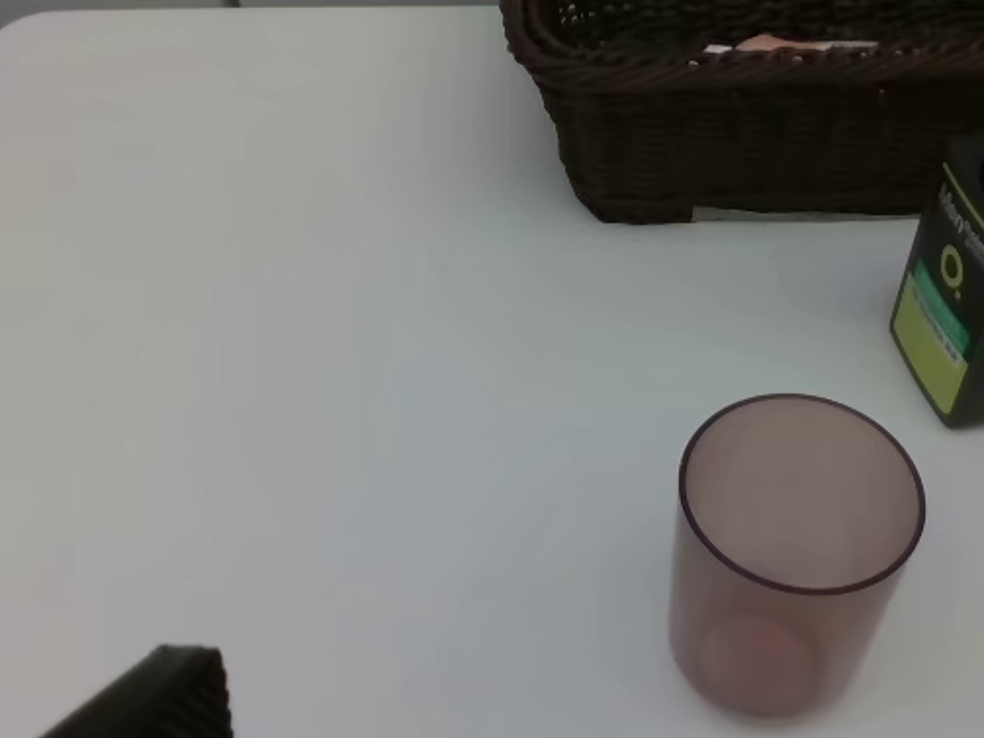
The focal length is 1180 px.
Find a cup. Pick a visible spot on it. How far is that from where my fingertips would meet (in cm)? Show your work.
Where the fingertips would meet: at (618, 676), depth ≈ 12.4 cm
Cup: at (803, 507), depth ≈ 38.2 cm
Ahead = object depth - fingertip depth = 38.2 - 12.4 = 25.8 cm
Right of the fingertips ≈ 6.6 cm
Down from the fingertips ≈ 0.9 cm
Straight-line distance = sqrt(ahead^2 + right^2 + down^2) = sqrt(25.8^2 + 6.6^2 + 0.9^2) = 26.6 cm
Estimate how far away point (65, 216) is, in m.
0.530
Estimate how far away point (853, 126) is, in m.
0.488
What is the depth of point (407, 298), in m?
0.503
